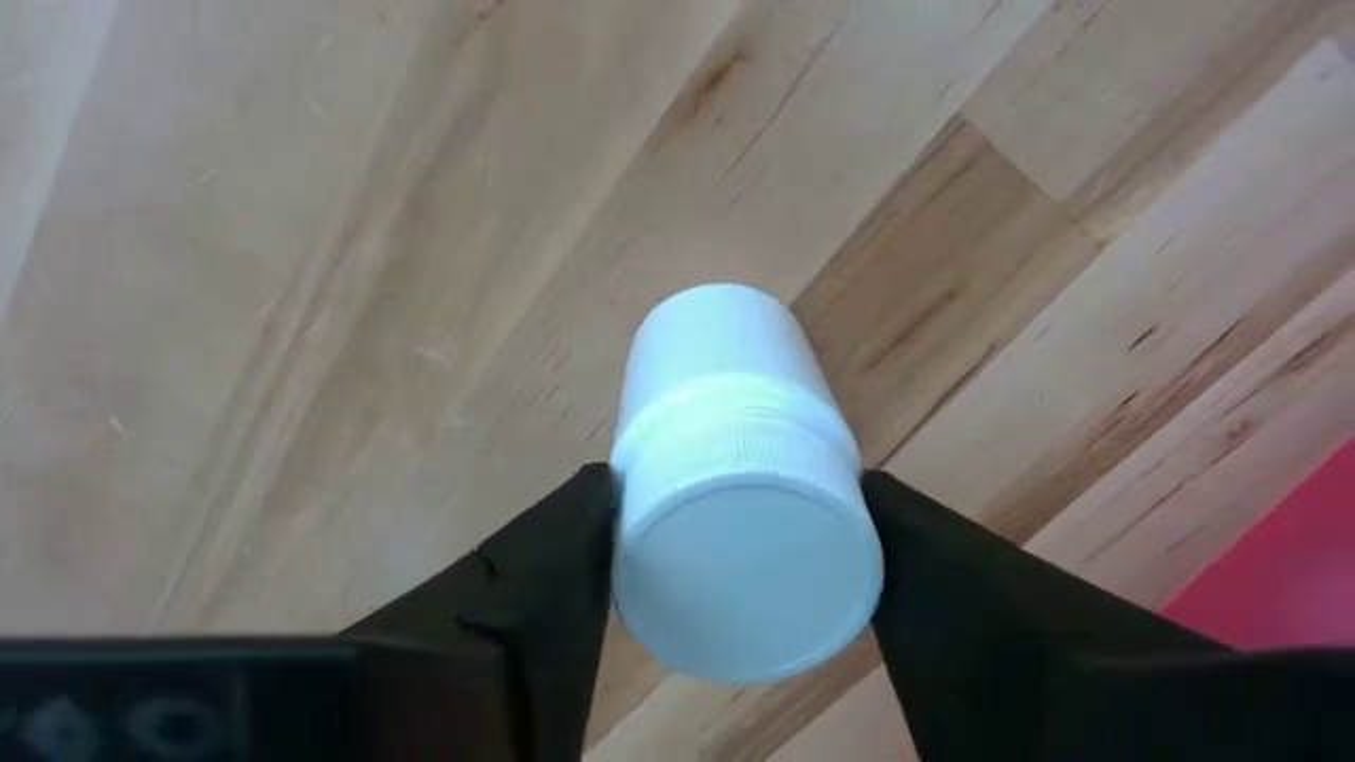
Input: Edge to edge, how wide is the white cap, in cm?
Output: I'd say 3.1 cm.
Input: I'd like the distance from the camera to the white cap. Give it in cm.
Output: Roughly 8.7 cm from the viewpoint.
